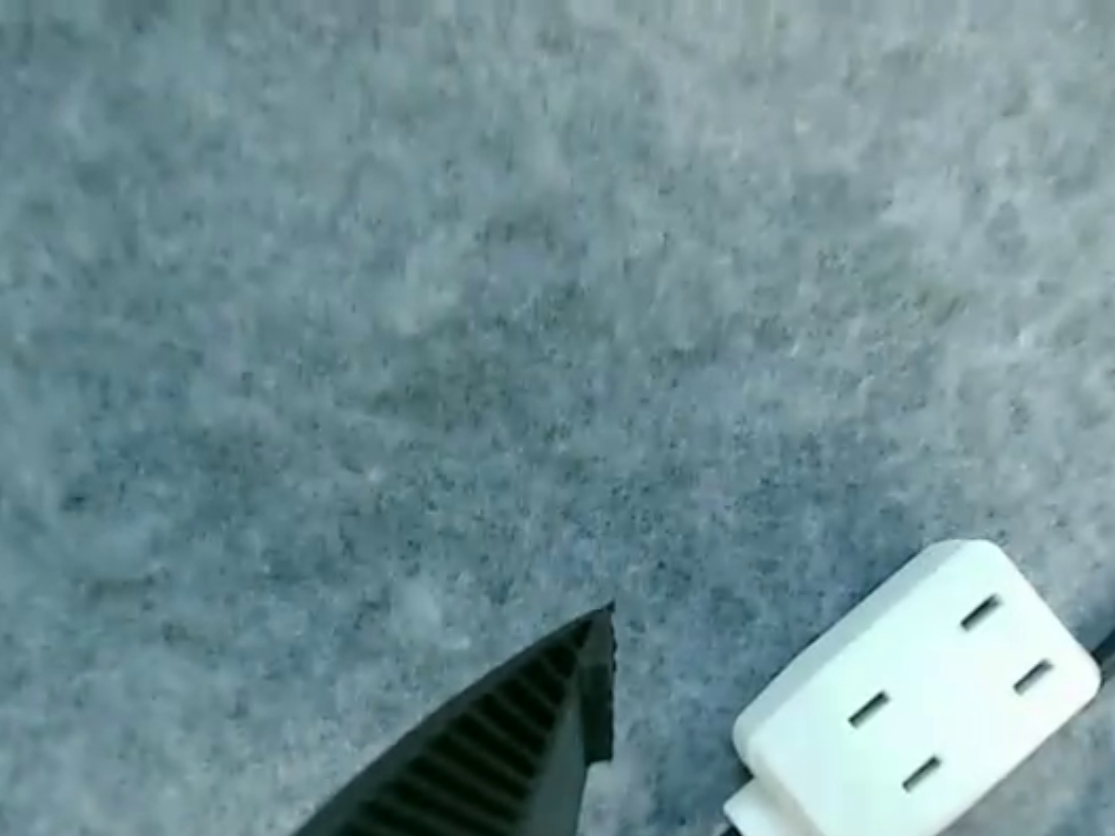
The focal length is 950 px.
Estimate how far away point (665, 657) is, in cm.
17.1
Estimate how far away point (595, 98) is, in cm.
19.6
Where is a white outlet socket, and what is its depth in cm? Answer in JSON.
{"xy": [917, 712], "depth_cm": 13.8}
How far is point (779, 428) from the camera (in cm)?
17.2
